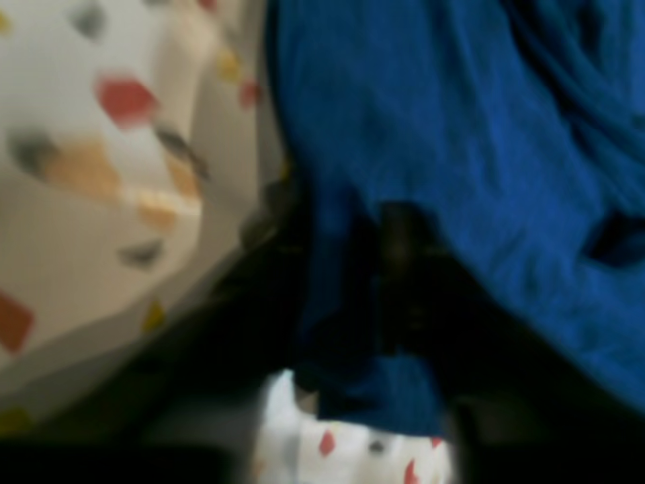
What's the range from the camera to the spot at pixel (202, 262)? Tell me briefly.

Depth: 9.4 cm.

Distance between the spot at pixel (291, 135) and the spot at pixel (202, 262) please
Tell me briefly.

Just about 4.1 cm.

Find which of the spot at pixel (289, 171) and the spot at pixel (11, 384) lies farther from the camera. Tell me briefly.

Looks like the spot at pixel (289, 171).

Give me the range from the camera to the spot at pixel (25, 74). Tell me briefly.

The spot at pixel (25, 74) sits about 8.1 cm away.

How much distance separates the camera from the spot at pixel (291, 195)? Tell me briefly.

10.2 cm.

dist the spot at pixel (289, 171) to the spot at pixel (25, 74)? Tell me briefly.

Estimated: 6.0 cm.

